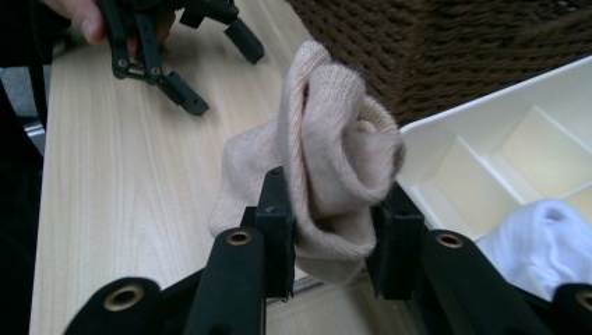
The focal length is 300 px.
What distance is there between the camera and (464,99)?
238 millimetres

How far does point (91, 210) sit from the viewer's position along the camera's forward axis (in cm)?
22.3

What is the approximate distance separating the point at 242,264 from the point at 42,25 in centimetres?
38.2

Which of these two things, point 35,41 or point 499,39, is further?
point 35,41

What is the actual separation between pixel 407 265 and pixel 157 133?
24.5 cm

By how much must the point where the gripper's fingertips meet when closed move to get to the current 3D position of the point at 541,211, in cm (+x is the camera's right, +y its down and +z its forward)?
(10.0, 1.3, 2.1)

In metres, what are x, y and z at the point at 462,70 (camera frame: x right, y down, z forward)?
(0.115, -0.067, 0.208)

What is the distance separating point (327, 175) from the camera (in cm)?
7.8

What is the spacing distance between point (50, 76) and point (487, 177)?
0.41 meters

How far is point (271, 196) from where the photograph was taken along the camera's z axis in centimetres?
8.3

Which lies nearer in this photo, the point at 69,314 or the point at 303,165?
the point at 303,165

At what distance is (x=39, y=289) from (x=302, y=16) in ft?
1.08

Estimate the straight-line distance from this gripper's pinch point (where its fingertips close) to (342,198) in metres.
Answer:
0.03

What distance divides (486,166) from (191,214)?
194 mm

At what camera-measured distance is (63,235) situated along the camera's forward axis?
21.2 cm

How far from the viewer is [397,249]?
0.07m

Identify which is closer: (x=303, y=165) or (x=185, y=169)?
(x=303, y=165)

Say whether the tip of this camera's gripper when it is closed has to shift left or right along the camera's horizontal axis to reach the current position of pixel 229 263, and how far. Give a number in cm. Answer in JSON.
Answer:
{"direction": "left", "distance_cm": 2.2}

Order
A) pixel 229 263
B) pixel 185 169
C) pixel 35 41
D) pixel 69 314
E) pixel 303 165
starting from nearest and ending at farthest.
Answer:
pixel 229 263 < pixel 303 165 < pixel 69 314 < pixel 185 169 < pixel 35 41

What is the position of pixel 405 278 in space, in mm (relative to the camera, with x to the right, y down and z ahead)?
(28, 28, 76)

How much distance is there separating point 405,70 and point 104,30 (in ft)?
0.76

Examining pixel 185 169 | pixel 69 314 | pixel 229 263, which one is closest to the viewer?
pixel 229 263

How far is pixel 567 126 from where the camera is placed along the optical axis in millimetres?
227

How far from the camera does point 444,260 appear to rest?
62 mm

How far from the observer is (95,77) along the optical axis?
308 mm

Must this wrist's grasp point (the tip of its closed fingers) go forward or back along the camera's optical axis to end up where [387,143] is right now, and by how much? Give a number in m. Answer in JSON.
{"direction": "back", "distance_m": 0.032}

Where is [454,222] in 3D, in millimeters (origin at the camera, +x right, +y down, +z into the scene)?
(106, 37, 202)
